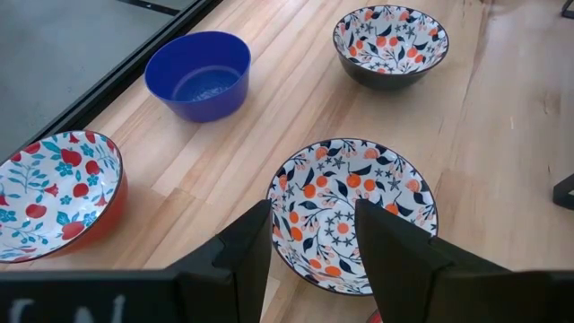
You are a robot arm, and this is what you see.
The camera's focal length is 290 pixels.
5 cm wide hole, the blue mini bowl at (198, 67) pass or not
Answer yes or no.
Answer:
No.
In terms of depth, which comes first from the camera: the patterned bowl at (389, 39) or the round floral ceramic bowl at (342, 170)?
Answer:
round floral ceramic bowl
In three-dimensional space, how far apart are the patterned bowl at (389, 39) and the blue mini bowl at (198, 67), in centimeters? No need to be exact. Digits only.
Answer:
24
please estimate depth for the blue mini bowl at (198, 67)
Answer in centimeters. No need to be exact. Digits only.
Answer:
37
